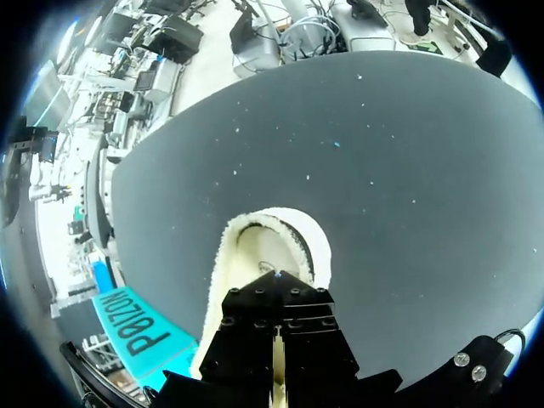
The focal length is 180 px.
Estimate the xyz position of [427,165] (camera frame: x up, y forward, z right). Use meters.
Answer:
(0.033, 0.096, 0.113)

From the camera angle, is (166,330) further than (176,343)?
Yes

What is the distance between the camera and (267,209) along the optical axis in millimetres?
151

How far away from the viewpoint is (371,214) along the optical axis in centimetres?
12.0

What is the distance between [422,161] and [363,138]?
51 millimetres

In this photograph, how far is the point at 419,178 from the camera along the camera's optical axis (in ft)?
0.332

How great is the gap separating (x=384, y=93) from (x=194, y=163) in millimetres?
210

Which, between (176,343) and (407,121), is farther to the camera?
(176,343)

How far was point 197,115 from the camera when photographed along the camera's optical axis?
0.619 ft

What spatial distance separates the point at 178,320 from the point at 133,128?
263.5 cm

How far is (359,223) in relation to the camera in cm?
12.4

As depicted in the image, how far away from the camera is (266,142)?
151 millimetres

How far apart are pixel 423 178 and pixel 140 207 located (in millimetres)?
409

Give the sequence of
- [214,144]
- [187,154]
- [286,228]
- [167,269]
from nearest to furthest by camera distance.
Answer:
[286,228]
[214,144]
[187,154]
[167,269]

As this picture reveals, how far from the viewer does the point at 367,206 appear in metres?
0.121

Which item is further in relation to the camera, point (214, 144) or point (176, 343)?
point (176, 343)

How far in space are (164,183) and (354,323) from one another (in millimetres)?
291

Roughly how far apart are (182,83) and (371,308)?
202.6 centimetres

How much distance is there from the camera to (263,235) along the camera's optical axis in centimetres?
11.1

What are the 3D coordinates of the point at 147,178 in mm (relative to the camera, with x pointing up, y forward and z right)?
(53, 253, -227)

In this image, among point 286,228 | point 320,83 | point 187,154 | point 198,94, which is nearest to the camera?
point 286,228

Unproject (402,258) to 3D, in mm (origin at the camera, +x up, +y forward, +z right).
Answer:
(-38, 110, 97)

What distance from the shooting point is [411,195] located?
4.14 inches
